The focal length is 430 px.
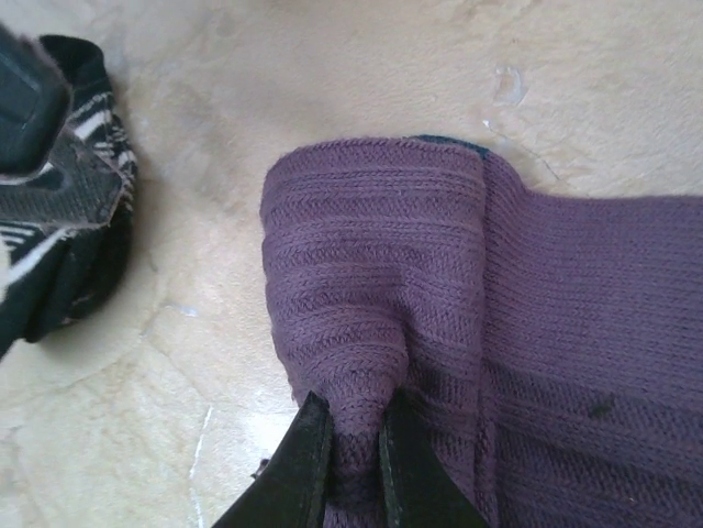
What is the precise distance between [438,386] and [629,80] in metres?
0.095

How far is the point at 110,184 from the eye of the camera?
0.401 ft

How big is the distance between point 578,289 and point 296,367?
65 mm

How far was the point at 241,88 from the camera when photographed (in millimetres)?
185

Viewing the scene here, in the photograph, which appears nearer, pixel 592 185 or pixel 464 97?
pixel 592 185

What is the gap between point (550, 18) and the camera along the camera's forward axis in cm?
13.0

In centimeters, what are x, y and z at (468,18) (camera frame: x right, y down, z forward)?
(4.0, -8.1, 14.3)

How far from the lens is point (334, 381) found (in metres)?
0.078

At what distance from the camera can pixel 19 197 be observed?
0.110m

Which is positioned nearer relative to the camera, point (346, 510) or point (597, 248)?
point (346, 510)

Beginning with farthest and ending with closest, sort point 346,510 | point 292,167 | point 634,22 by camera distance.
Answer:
1. point 634,22
2. point 292,167
3. point 346,510

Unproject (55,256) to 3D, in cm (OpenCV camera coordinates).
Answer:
(-10.4, -0.2, 15.2)

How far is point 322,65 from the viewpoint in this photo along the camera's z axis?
0.167 metres

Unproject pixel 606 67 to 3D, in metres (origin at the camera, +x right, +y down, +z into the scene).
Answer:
(0.070, -0.053, 0.117)

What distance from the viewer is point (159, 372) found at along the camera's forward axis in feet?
0.508

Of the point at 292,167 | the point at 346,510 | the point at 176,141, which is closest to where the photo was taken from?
the point at 346,510

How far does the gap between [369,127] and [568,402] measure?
0.102 meters

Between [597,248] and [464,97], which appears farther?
[464,97]

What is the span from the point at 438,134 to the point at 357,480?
101 millimetres

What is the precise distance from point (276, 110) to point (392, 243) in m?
0.105

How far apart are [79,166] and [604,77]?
14.6 centimetres

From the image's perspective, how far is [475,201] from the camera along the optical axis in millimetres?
94

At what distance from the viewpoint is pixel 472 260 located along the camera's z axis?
0.091m
